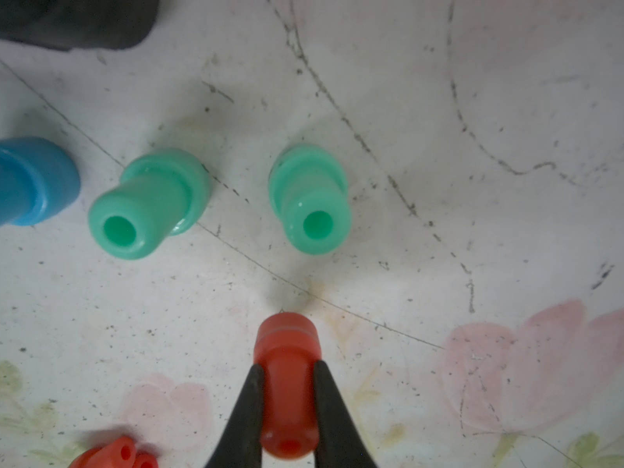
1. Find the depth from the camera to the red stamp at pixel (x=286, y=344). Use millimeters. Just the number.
91
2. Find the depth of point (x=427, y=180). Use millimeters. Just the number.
106
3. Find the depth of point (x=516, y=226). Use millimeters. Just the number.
119
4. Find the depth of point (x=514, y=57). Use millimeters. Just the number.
92
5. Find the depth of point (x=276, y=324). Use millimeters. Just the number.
100
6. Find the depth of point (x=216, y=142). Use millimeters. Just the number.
89
